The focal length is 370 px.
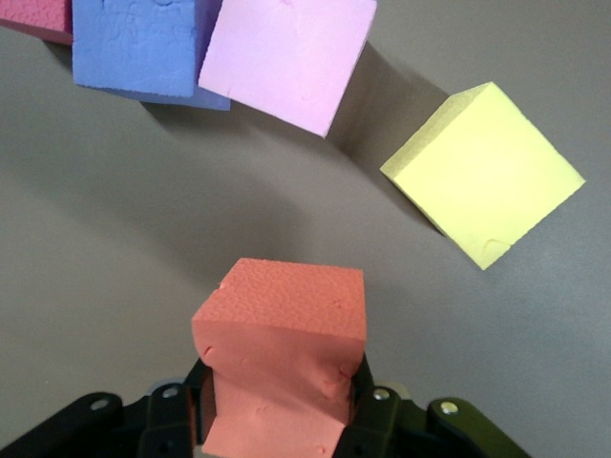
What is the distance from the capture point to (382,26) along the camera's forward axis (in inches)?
8.29

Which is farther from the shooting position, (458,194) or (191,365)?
(191,365)

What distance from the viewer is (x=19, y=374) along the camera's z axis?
288mm

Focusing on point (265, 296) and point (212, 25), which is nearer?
point (265, 296)

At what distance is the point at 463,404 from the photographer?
0.353 feet

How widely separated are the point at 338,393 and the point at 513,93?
7.64 inches

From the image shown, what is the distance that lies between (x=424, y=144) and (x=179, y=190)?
0.156 metres

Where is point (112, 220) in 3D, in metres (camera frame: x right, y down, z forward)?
(-0.134, -0.008, 0.251)

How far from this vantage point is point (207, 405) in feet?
0.426

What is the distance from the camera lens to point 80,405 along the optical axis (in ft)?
0.349

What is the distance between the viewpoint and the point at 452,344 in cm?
25.3

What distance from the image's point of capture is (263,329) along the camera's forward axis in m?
0.127

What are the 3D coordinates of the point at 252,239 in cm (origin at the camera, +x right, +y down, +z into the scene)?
(-3.7, 0.5, 24.7)

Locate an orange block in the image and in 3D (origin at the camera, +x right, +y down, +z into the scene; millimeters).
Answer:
(282, 358), at (-9, 44, 130)

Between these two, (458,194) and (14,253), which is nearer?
(458,194)

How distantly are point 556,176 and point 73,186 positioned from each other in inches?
11.11

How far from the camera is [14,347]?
0.282m

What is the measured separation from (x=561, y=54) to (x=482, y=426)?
0.210 meters
